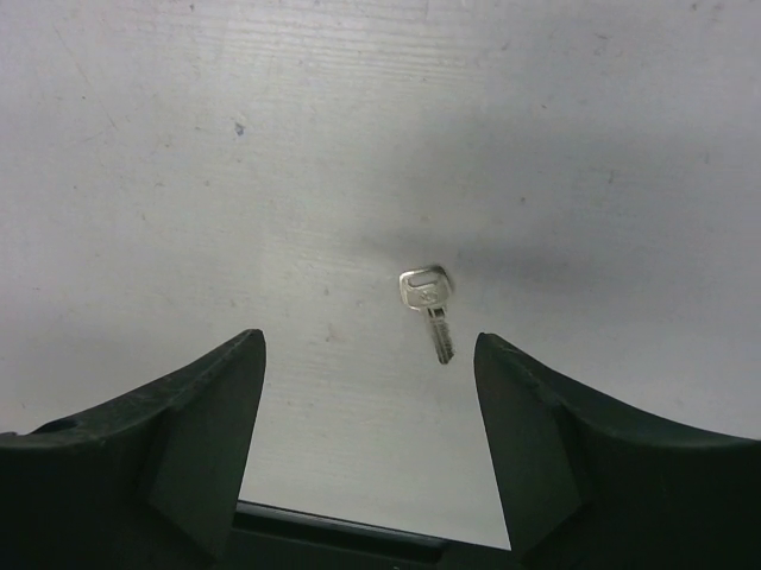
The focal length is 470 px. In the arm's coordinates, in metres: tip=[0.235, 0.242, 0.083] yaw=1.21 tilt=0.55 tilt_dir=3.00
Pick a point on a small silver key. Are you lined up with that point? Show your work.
Small silver key: at (426, 287)
Spot straight below the gripper: (393, 266)
Offset right in the image ≈ 0.017 m
Offset up in the image ≈ -0.010 m
Image right, in the arm's axes = (cos(yaw), sin(yaw)) = (cos(1.21), sin(1.21)) = (0.353, 0.936)
Image up, in the arm's axes = (-sin(yaw), cos(yaw)) = (-0.936, 0.353)
Move = offset right × image right + offset up × image up = 0.017 × (0.353, 0.936) + (-0.010) × (-0.936, 0.353) = (0.015, 0.012) m
Goal = tip + move = (0.235, 0.242) + (0.015, 0.012) = (0.250, 0.254) m
Distance to move = √(0.015² + 0.012²) = 0.019 m
Lined up (within 0.02 m)? 0.019 < 0.02, so yes
